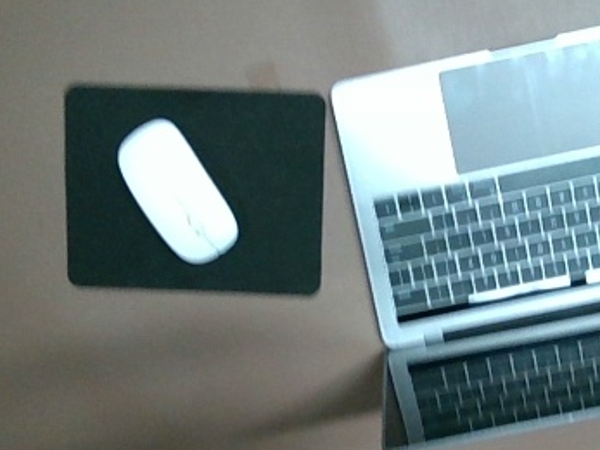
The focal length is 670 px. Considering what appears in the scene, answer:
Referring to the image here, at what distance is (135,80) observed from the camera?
1.794 feet

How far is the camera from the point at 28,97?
55.9 centimetres

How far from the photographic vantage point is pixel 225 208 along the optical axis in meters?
0.529

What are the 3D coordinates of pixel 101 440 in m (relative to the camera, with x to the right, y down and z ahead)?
(-0.166, 0.182, 0.573)

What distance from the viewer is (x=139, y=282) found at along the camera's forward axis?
1.833ft

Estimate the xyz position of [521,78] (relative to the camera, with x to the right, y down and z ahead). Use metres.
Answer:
(0.170, -0.112, 0.505)

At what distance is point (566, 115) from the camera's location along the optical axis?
50.2 cm

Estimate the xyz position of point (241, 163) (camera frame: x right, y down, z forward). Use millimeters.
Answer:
(-45, -48, 541)

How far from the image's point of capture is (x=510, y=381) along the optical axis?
410 mm

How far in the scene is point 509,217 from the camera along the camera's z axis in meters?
0.512

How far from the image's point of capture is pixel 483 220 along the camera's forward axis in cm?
51.5

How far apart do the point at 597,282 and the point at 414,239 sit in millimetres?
150

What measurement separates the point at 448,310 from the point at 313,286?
0.110 m

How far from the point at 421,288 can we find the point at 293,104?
0.575ft

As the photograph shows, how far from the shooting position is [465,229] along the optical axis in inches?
20.36

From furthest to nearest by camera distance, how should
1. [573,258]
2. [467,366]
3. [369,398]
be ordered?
[369,398] → [573,258] → [467,366]

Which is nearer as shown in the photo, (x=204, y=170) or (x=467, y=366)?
(x=467, y=366)

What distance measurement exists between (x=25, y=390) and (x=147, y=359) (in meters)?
0.108

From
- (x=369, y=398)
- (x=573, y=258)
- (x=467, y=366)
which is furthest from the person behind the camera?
(x=369, y=398)

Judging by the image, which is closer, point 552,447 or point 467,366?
point 467,366

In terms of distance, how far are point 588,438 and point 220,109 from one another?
0.401 metres

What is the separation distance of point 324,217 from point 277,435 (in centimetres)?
18.6

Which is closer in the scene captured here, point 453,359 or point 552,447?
point 453,359
